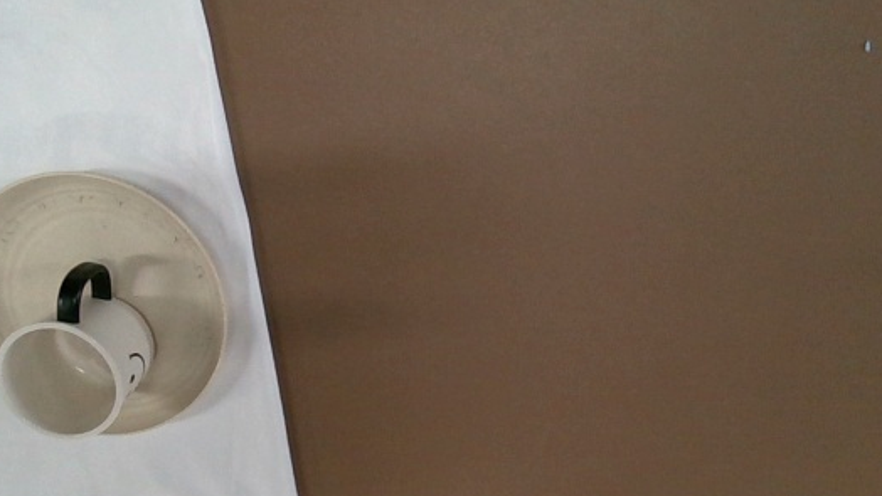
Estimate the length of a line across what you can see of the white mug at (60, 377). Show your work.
Actual size ≈ 11.7 cm
Endpoints: (23, 417), (129, 306)
Size in pixels = sqrt((129 - 23)^2 + (417 - 306)^2) = 153 px
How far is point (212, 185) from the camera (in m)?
0.52
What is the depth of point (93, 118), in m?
0.50
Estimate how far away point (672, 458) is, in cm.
59.0
